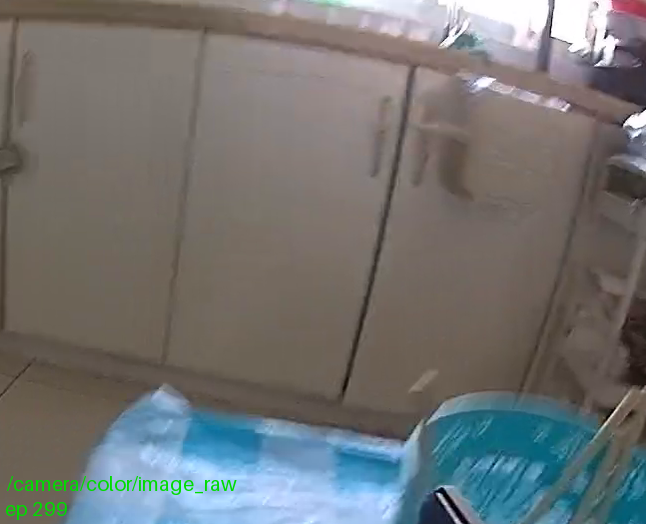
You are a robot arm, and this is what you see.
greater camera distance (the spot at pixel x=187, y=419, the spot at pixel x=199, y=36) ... spot at pixel x=199, y=36
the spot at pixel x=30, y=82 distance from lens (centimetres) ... 102.6
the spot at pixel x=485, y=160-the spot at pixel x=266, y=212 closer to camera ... spot at pixel x=485, y=160
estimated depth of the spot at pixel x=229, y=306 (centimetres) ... 116.6
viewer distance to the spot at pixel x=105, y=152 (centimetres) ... 107.3
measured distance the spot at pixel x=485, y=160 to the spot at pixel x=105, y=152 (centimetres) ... 67.0
